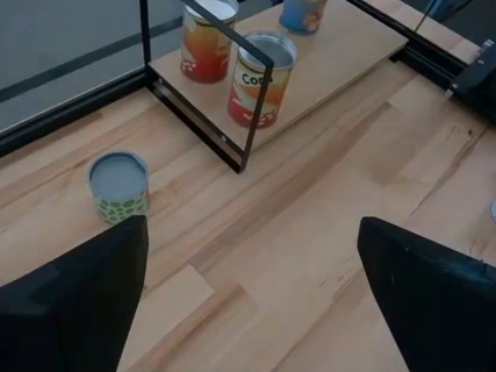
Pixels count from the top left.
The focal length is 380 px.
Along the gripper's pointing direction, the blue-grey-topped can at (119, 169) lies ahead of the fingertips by 0.293 m.
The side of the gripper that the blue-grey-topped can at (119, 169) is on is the left.
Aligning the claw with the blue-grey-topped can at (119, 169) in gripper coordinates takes 0.128 m left and 0.084 m down.
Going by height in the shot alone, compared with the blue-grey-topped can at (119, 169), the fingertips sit lower.
